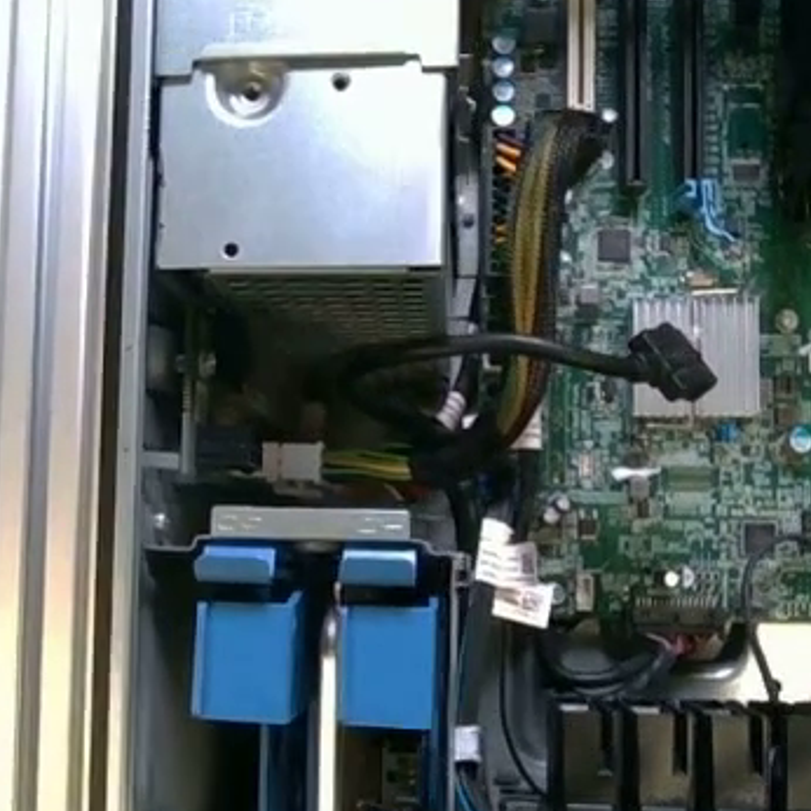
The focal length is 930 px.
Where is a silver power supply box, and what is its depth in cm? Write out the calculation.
Pixel: (308, 33)
Edges: (158, 138), (448, 138)
Size in the image = 448 - 158 = 290 px
Actual size: about 6.4 cm
Depth = focal length * actual size / size in the image = 930 * 6.4 / 290 = 20.5 cm
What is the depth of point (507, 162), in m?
0.31
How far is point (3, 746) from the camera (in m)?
0.37
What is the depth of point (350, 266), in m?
0.20
